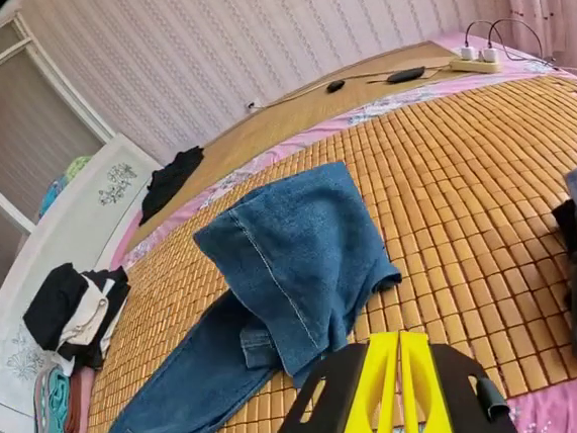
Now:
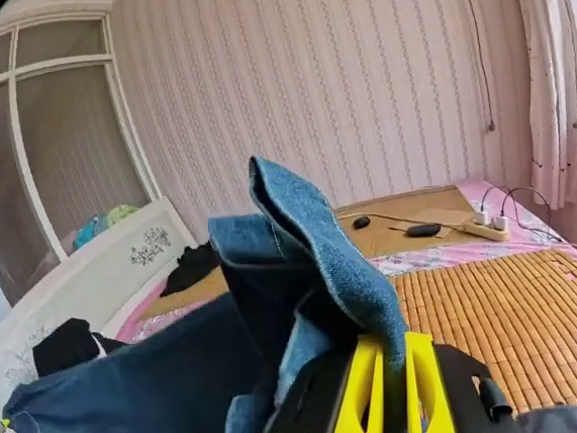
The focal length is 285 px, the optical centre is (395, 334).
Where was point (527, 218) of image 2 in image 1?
[517, 54]
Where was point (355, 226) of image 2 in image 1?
[328, 90]
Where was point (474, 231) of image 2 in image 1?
[462, 67]
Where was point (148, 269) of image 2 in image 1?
[120, 205]
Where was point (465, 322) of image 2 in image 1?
[473, 132]
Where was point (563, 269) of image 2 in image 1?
[566, 89]
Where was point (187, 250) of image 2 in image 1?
[154, 174]
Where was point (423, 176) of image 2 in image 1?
[392, 33]
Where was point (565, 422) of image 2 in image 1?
out of view
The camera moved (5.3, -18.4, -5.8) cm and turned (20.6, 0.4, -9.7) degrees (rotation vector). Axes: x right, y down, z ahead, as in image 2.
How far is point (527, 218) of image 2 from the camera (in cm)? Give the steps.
Match in image 1: (517, 54)
Lens distortion: too large to triangulate
Depth by eye ≈ 120.6 cm
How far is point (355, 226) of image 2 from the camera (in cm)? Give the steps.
Match in image 1: (328, 90)
Lens distortion: too large to triangulate
Depth by eye ≈ 149.8 cm
